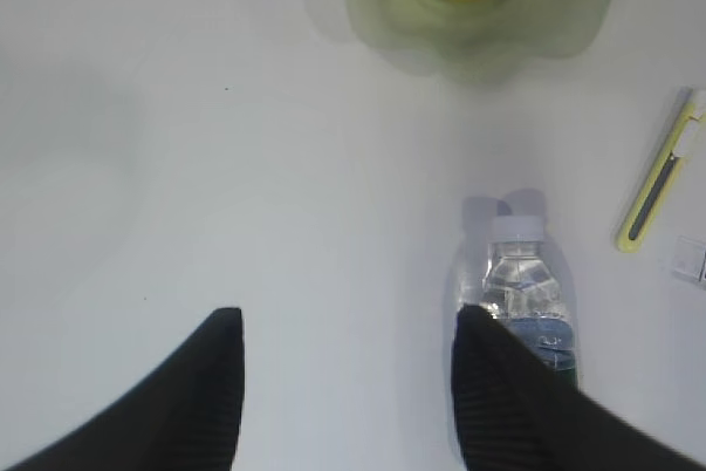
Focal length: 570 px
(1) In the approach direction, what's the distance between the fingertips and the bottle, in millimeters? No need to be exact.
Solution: Roughly 224 millimeters ahead of the tips.
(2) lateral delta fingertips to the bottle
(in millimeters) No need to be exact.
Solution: 112 millimeters to the right, approximately.
